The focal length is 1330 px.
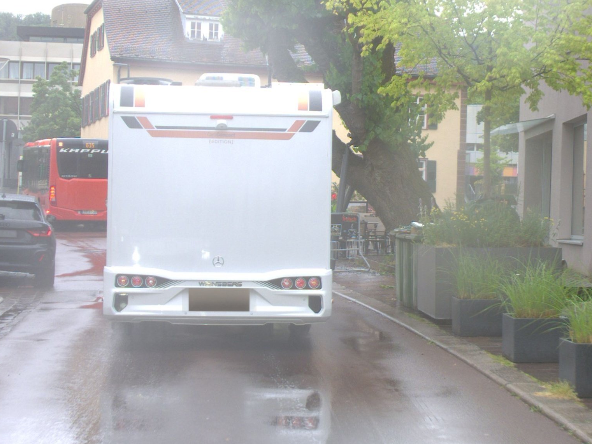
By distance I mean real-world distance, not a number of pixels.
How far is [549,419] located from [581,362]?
81 cm

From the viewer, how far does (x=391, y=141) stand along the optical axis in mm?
25192

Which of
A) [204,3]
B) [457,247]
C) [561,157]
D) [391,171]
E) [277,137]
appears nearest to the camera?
[277,137]

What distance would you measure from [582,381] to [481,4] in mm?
6532

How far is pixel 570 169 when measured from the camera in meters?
27.4

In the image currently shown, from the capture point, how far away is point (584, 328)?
995 cm

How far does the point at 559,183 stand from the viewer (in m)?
31.4

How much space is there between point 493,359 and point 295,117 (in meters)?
2.96

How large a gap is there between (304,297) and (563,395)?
3.54 metres

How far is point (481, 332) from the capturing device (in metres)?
14.2

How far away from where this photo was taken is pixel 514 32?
16.4 meters

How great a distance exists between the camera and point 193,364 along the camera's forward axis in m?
12.7

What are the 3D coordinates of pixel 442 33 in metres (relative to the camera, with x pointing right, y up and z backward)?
(1.80, 2.30, -16.38)

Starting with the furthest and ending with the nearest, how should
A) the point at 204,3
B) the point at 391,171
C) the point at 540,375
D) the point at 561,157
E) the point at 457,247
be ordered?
the point at 204,3
the point at 561,157
the point at 391,171
the point at 457,247
the point at 540,375

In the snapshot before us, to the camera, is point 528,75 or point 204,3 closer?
point 528,75

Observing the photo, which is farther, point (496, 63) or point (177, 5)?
point (177, 5)

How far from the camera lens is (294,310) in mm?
12849

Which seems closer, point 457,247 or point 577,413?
point 577,413

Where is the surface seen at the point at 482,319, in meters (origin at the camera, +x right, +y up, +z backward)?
(1.99, -1.03, -14.19)

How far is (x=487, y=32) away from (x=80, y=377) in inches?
283

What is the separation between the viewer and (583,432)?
8.54m

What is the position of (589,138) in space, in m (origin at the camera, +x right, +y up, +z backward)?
(5.96, 1.68, -27.02)

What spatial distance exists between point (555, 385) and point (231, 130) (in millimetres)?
4098
